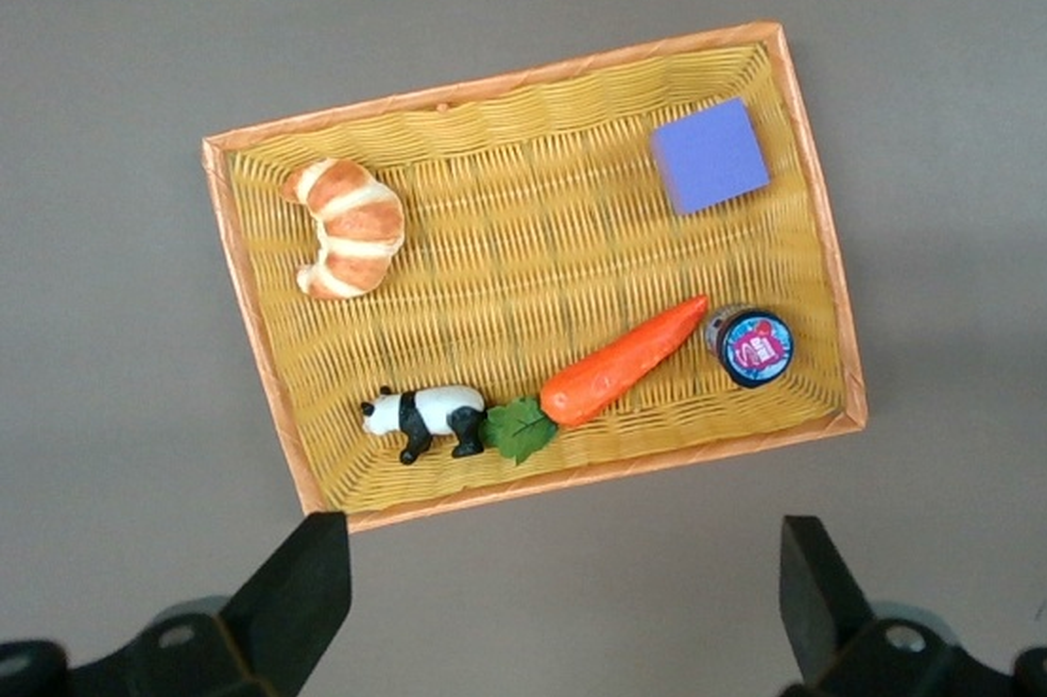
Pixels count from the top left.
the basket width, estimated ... 277 mm
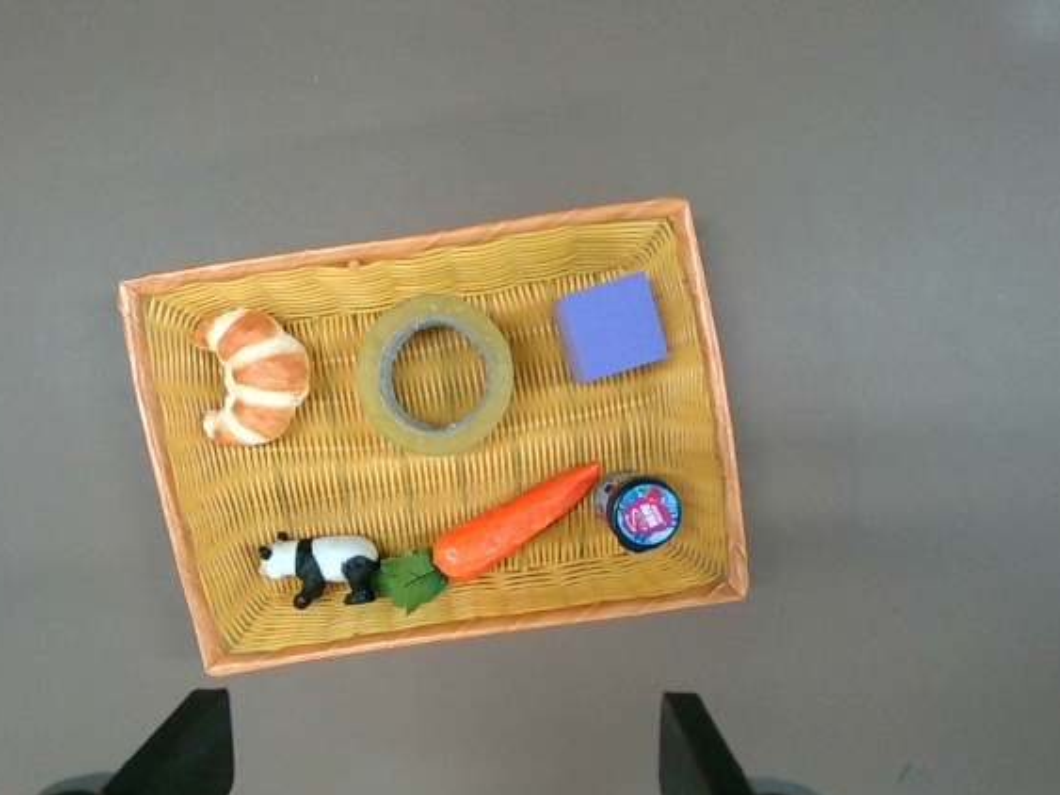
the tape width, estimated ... 108 mm
